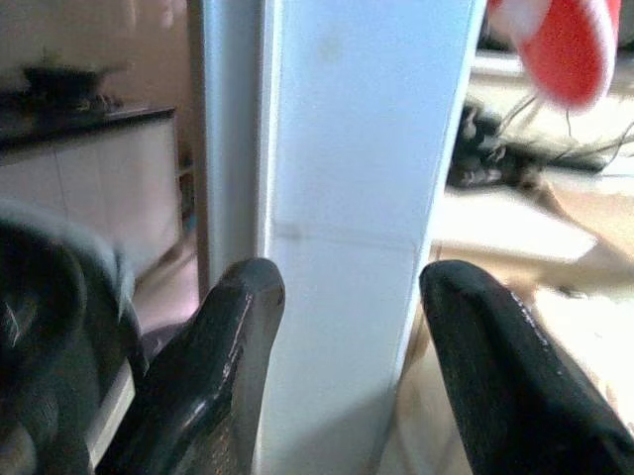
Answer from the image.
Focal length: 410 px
Compared with the spot at pixel (329, 128), the spot at pixel (523, 179) is farther from the lens by 19 inches.
From the lens, the spot at pixel (298, 100) is about 11 inches away.
The spot at pixel (336, 21) is at a depth of 11 inches.
The z-distance from the camera to the spot at pixel (214, 430) is 2 inches.
The 3D distance between the spot at pixel (523, 179) and the spot at pixel (336, 21) comes to 25 inches.
distance from the spot at pixel (298, 100) to the spot at pixel (214, 430) is roughly 10 inches
